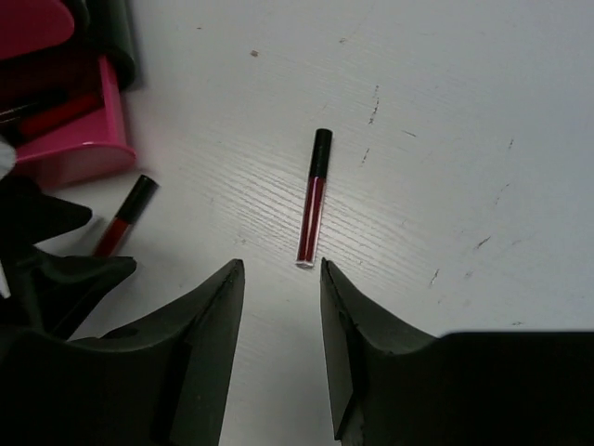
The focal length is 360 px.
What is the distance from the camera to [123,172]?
0.294 meters

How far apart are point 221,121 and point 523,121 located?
23.6 cm

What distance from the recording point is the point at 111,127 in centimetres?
25.1

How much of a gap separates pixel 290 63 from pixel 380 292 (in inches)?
7.73

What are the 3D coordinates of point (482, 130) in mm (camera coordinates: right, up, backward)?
(142, 75, -277)

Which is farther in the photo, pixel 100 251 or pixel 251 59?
pixel 251 59

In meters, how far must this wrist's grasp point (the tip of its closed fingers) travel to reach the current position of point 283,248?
0.125

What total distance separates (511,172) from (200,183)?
0.238m

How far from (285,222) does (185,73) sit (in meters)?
0.154

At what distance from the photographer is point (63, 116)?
0.291m

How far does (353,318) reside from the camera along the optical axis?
0.088m

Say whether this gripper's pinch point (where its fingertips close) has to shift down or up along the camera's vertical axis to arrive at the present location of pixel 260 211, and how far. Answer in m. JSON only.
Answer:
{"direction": "up", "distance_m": 0.030}

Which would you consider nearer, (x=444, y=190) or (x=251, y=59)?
(x=444, y=190)

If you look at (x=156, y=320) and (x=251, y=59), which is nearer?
(x=156, y=320)

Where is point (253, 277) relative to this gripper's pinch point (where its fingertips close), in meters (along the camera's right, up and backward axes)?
(-0.026, -0.020, -0.123)

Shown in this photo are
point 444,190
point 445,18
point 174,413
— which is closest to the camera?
point 174,413

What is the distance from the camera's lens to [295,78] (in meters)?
0.295

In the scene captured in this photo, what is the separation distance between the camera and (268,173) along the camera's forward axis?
28.4 centimetres

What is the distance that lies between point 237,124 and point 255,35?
0.080 metres

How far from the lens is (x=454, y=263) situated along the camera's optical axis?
0.263 m

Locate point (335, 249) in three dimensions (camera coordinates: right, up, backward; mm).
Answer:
(28, -15, -271)

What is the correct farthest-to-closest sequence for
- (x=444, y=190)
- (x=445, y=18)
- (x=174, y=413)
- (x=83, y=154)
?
(x=445, y=18)
(x=444, y=190)
(x=83, y=154)
(x=174, y=413)

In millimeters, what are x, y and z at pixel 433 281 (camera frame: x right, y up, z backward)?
(99, -38, -262)

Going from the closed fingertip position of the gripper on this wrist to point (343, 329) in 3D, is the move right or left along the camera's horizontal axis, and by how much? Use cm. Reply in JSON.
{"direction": "right", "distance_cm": 1.7}

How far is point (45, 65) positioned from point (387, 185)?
0.264 meters

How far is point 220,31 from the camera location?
1.009 ft

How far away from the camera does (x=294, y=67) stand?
0.974 ft
